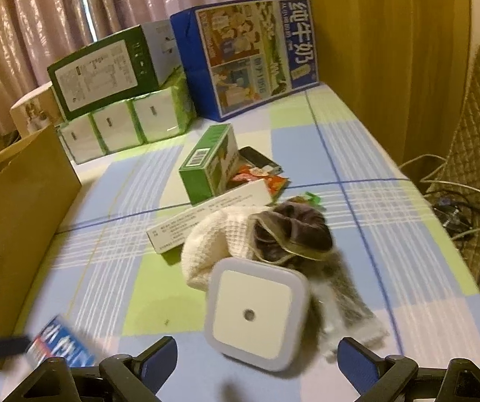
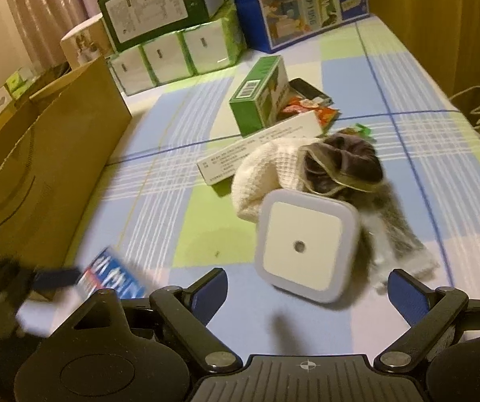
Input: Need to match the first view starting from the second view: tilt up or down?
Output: up
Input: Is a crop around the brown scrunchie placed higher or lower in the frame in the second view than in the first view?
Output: higher
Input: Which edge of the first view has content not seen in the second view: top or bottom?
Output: top
